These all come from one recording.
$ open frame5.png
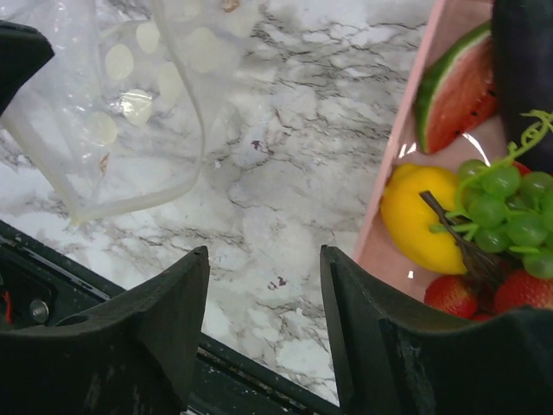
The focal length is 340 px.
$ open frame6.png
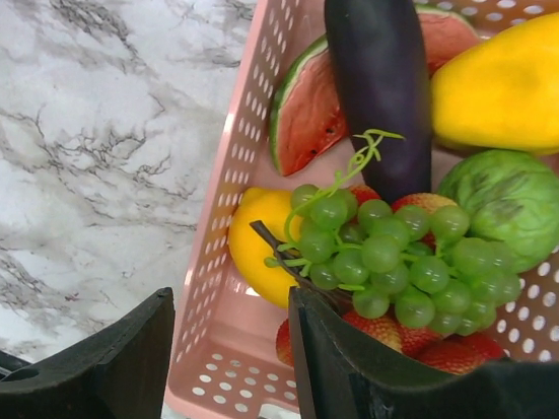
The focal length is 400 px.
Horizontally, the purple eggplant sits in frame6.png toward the right.
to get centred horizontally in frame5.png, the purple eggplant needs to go left.
